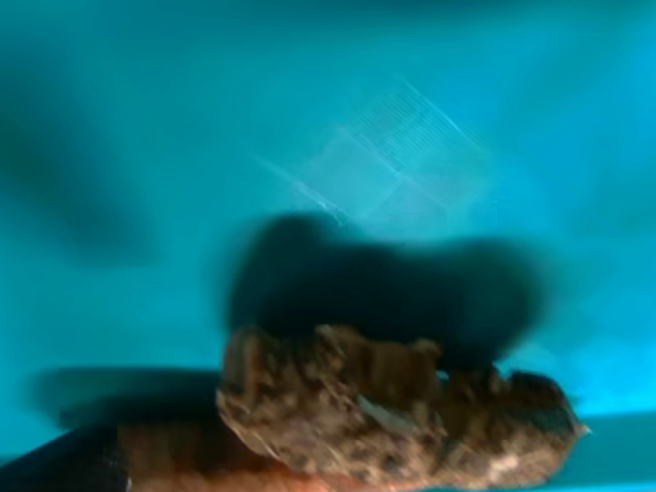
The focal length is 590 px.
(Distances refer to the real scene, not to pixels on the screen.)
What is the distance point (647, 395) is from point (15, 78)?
15.0cm

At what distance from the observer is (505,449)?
0.349 ft

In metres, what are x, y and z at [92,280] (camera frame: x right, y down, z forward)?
(-0.045, 0.007, 0.121)

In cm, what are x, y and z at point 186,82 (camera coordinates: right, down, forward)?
(-2.2, -2.5, 9.4)

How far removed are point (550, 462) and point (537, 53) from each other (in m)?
0.08

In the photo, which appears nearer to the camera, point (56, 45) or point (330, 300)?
point (56, 45)

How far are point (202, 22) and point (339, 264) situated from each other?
5.0 cm

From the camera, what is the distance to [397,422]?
0.350 ft

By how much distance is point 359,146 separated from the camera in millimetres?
100

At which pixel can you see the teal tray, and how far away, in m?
(642, 136), 0.095 m

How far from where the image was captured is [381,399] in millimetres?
108

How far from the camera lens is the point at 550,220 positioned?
10.7 centimetres

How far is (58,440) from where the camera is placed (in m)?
0.09

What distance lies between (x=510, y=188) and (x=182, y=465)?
0.298 ft

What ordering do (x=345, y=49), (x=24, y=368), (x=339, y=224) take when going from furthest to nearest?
(x=24, y=368), (x=339, y=224), (x=345, y=49)

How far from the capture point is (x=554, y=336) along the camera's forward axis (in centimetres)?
12.7

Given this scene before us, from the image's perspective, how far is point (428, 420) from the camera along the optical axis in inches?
4.23

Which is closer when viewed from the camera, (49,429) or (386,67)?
(386,67)
